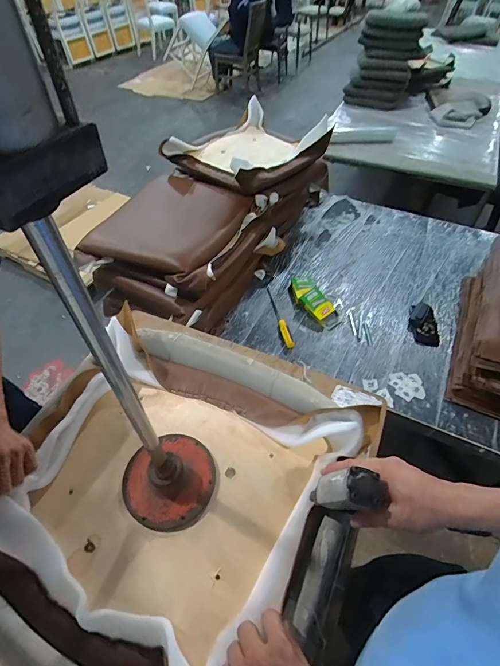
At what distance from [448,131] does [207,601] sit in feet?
9.265

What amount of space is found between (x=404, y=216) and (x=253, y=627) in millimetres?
1613

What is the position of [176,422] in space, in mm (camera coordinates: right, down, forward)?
(-132, 161, 654)

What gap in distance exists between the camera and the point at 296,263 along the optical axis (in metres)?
1.468

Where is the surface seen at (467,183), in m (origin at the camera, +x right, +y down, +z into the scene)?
(1.224, -0.840, 2.052)

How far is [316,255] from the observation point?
1498mm

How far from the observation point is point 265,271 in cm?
142.3

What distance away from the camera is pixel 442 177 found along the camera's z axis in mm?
2061

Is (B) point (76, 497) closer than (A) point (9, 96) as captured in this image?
No

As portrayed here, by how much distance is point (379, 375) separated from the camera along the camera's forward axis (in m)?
1.129

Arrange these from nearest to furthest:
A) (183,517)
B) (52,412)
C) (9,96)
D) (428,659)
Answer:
(9,96) → (428,659) → (183,517) → (52,412)

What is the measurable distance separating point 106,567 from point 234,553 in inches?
7.07

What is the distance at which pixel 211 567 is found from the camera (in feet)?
1.697

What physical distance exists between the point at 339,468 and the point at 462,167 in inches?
88.42

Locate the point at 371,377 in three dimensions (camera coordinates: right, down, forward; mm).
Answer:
(374, 139, 1125)

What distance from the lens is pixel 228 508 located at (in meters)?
0.566

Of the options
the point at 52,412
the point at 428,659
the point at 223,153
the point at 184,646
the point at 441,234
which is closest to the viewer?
the point at 428,659

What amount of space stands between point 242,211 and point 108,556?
1040mm

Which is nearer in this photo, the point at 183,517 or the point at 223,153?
the point at 183,517

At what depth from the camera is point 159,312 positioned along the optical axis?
124.3 cm

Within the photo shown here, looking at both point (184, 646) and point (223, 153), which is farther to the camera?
point (223, 153)

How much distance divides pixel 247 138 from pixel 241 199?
40.6 cm

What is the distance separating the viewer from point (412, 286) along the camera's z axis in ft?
4.483
